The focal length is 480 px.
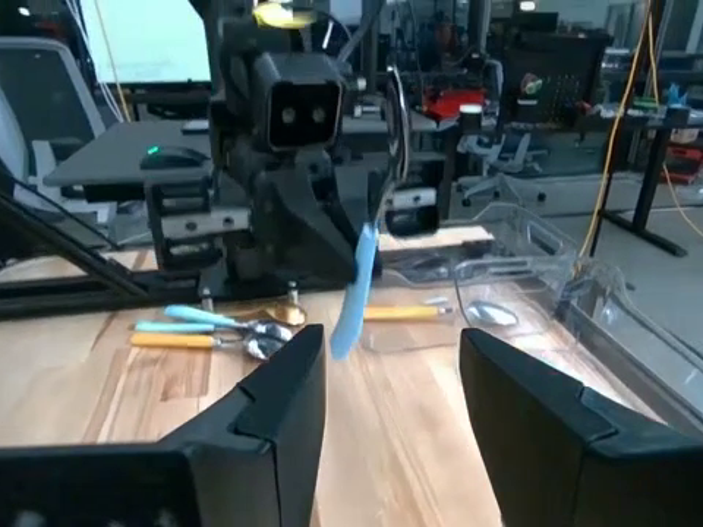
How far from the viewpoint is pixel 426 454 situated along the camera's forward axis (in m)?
0.389

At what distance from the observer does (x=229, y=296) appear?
23.38 inches

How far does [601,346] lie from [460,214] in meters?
2.868

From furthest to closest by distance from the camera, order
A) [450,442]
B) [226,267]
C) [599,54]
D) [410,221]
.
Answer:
[599,54] → [226,267] → [450,442] → [410,221]

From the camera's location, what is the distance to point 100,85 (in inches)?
109.48

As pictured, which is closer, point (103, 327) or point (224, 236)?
point (224, 236)

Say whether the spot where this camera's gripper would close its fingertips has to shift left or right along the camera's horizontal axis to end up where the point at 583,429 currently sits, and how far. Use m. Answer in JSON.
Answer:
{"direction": "right", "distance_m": 0.018}

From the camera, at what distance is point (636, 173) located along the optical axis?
368.7 centimetres

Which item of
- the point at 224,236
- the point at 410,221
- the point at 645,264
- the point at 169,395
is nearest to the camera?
the point at 224,236

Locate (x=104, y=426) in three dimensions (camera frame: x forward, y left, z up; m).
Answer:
(0.419, 0.218, -0.144)

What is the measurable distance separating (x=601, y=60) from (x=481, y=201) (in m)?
1.440

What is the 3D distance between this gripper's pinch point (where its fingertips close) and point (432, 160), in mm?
217

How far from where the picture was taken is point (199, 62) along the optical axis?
2890 millimetres

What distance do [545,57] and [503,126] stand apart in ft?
1.091

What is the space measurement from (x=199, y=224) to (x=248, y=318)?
31.0cm

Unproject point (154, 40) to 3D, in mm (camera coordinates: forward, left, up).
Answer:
(2778, 1155, 1311)

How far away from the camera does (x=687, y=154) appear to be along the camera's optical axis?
3.579 metres

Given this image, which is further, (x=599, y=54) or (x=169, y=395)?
(x=599, y=54)

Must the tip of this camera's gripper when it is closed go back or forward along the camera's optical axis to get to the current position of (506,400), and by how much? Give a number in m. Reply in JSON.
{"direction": "back", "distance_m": 0.028}

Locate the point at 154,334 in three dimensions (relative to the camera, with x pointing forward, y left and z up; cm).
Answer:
(53.7, 22.2, -8.0)

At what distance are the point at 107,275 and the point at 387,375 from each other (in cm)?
36.2

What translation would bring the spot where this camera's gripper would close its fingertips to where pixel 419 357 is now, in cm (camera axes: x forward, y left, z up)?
(39.8, -6.0, -8.3)

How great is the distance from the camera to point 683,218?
3.311 meters

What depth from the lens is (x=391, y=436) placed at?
408mm

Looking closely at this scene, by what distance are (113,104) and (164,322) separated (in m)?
2.756

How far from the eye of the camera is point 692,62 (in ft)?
12.453

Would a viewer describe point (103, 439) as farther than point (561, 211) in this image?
No
